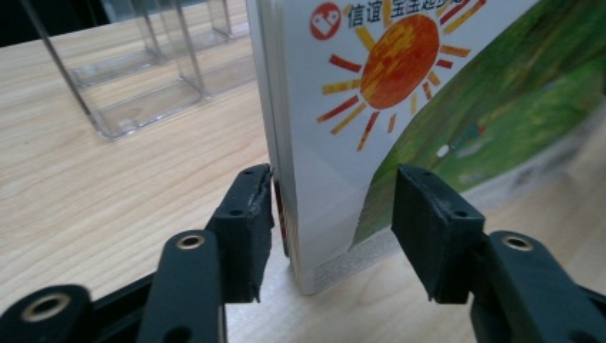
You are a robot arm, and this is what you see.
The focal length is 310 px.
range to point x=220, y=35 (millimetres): 348
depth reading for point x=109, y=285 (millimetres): 146
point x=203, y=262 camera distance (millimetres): 61
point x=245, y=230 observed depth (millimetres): 71
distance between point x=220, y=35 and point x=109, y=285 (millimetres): 290
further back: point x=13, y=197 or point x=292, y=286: point x=13, y=197
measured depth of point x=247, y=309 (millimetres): 137
